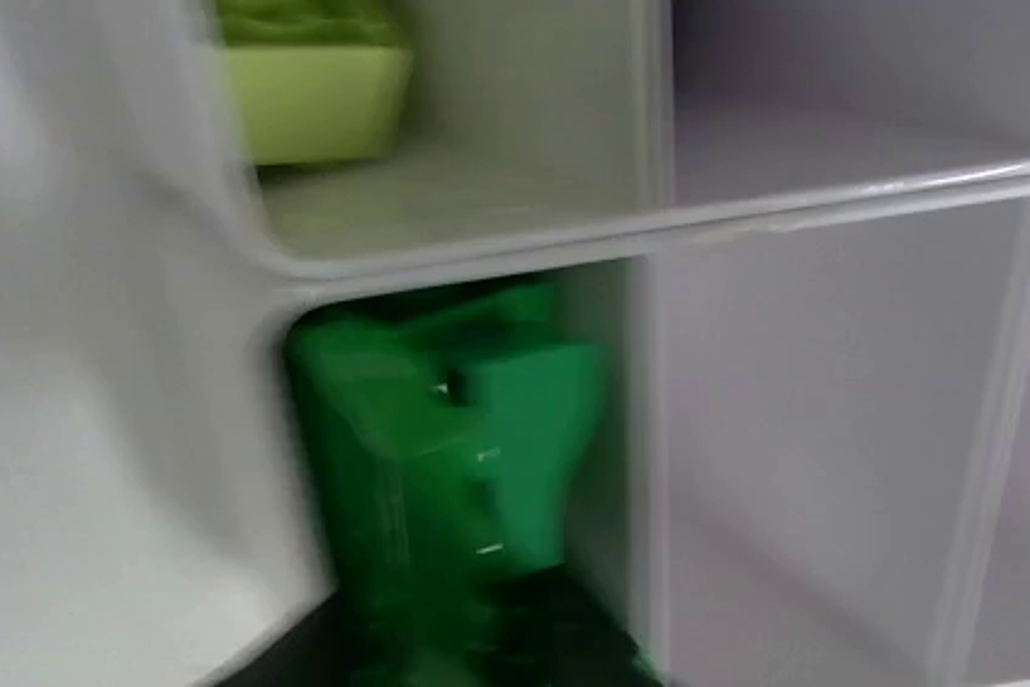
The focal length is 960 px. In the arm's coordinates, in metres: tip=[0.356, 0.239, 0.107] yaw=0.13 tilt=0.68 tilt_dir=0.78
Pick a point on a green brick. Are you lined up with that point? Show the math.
Green brick: at (443, 501)
Going straight down, the gripper lands at: (447, 606)
Offset right in the picture ≈ -0.009 m
Offset up in the picture ≈ 0.027 m
Picture right, in the arm's axes = (cos(yaw), sin(yaw)) = (cos(0.13), sin(0.13)) = (0.992, 0.130)
Picture up, in the arm's axes = (-sin(yaw), cos(yaw)) = (-0.130, 0.992)
Move = offset right × picture right + offset up × picture up = -0.009 × (0.992, 0.130) + 0.027 × (-0.130, 0.992) = (-0.012, 0.026) m
New position = tip + move = (0.356, 0.239) + (-0.012, 0.026) = (0.344, 0.265) m
Length of the move = √((-0.012)² + 0.026²) = 0.029 m
Lined up (within 0.02 m)? 0.029 ≥ 0.02, so no
